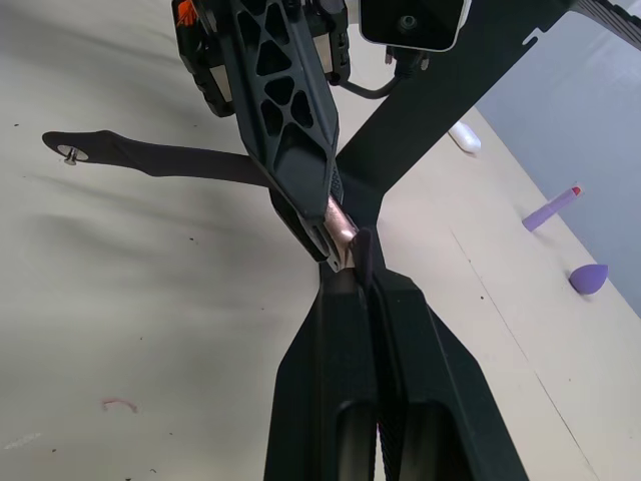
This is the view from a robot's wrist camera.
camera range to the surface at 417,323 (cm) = 6.9
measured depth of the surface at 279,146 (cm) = 10.4
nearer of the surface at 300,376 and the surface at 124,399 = surface at 300,376
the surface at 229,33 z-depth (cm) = 11.1
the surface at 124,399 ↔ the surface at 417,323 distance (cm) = 11.7
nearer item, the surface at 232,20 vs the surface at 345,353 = surface at 345,353
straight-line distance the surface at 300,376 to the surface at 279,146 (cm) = 6.1
